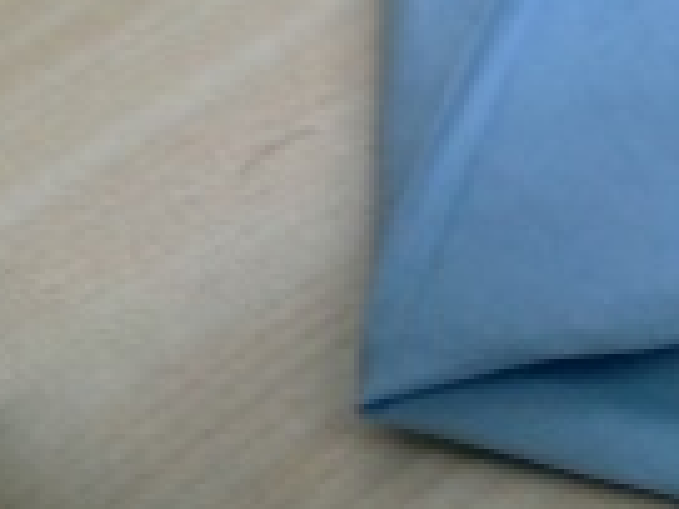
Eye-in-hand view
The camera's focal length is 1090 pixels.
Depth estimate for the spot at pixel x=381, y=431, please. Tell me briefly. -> The camera is 10.0 cm from the spot at pixel x=381, y=431.
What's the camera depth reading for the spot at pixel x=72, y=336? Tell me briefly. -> Approximately 10.5 cm.
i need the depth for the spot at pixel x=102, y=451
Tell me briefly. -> Looks like 10.0 cm.
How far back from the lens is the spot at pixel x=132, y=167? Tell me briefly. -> It's about 11.3 cm away.
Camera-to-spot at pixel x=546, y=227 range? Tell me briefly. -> The depth is 9.9 cm.
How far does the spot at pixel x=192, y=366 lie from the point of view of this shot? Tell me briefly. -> 10.4 cm or so.
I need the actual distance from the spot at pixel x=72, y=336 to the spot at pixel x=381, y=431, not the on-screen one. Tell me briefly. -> Just about 3.1 cm.
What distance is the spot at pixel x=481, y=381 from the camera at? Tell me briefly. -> The spot at pixel x=481, y=381 sits about 9.6 cm away.
